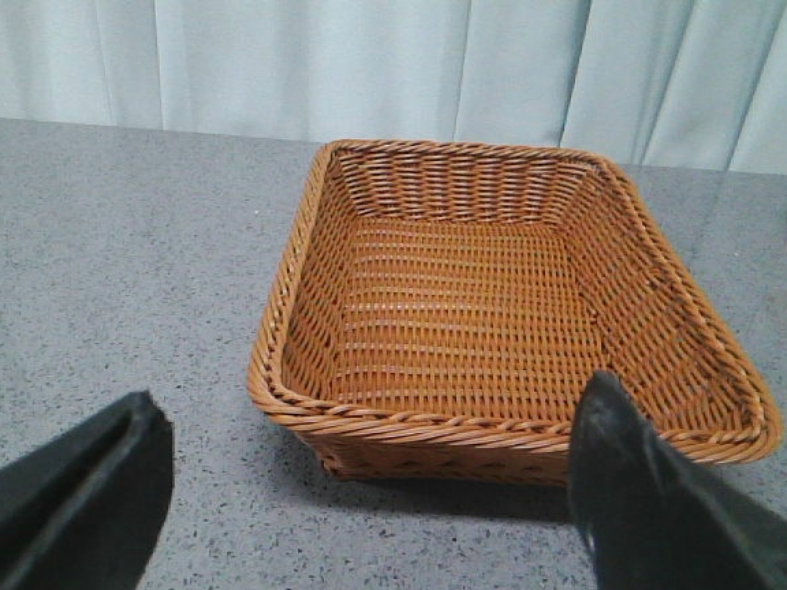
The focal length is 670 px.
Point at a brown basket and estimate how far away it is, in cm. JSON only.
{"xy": [458, 283], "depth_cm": 48.2}
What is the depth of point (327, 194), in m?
0.49
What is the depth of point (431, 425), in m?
0.28
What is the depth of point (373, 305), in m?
0.45
